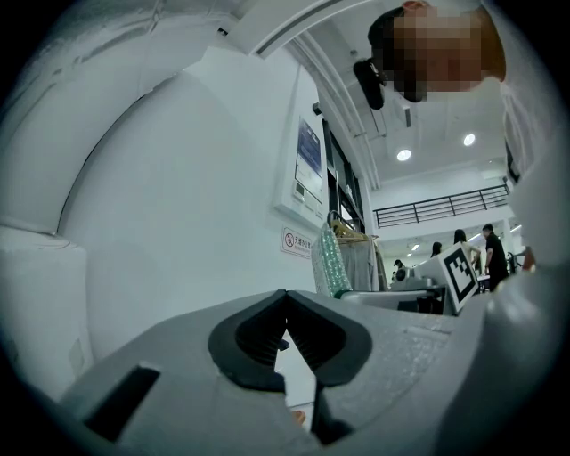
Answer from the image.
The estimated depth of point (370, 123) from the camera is 312cm.
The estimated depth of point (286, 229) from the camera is 61cm.
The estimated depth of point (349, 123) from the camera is 291cm.
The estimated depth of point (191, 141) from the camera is 31cm.
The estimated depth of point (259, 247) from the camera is 48cm.
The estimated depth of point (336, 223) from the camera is 99cm.
